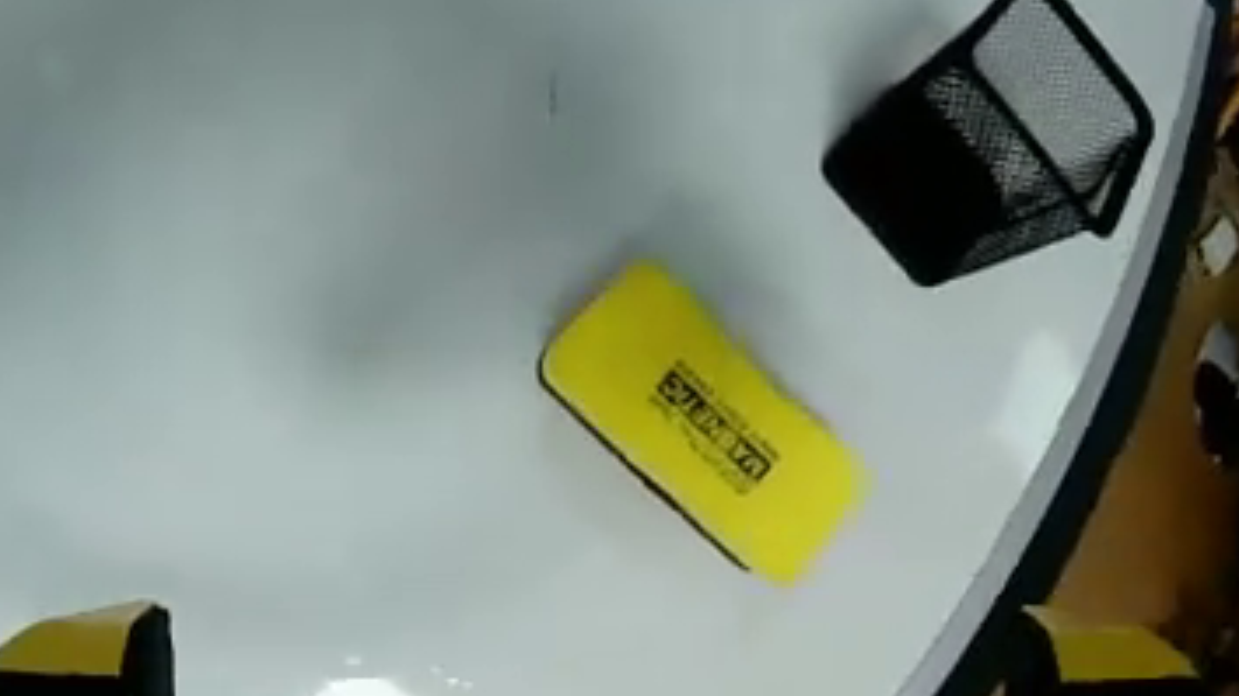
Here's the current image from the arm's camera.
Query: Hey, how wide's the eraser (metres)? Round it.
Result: roughly 0.05 m
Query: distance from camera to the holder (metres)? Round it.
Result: roughly 0.20 m
